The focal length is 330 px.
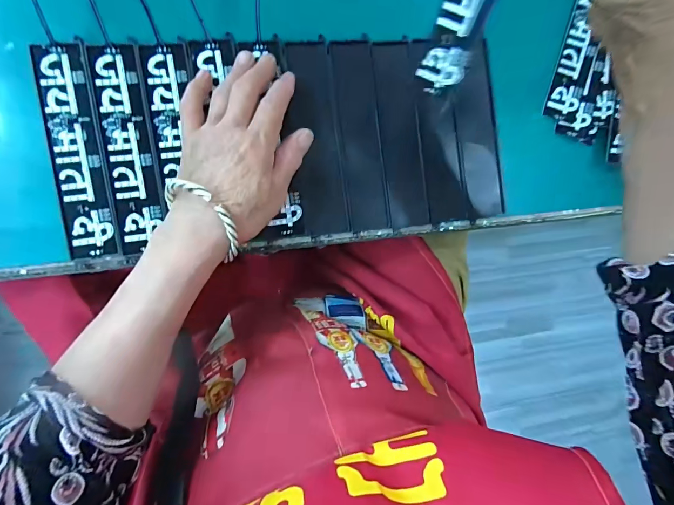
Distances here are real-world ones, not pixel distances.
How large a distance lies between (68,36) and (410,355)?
407mm

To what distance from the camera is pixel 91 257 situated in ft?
0.899

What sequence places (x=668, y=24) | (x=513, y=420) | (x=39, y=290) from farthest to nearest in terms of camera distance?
(x=513, y=420)
(x=39, y=290)
(x=668, y=24)

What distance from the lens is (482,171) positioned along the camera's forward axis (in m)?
0.322

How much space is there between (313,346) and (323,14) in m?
0.305

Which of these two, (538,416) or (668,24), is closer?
(668,24)

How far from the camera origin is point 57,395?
7.89 inches

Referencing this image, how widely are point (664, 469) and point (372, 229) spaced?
25.7 centimetres

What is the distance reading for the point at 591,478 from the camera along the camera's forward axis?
7.19 inches

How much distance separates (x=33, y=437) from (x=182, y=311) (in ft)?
0.343

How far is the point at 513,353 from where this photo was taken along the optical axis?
117.9 centimetres

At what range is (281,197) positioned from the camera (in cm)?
26.9

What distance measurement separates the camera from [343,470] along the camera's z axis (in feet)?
0.625

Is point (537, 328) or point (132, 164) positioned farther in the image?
point (537, 328)

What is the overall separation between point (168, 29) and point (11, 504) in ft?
1.113

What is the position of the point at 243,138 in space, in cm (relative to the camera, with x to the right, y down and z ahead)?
(-6.9, -8.4, 24.4)

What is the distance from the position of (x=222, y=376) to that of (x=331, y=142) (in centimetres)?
23.9

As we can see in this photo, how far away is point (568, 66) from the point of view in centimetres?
34.2

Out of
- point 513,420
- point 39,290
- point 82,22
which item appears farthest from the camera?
point 513,420

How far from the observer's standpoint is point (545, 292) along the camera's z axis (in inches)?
40.60

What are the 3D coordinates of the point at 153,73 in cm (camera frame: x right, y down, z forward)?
(-15.5, -15.0, 27.8)

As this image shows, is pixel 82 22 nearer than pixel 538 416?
Yes

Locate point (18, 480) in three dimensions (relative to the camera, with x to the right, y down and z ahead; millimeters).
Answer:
(-177, 127, 184)
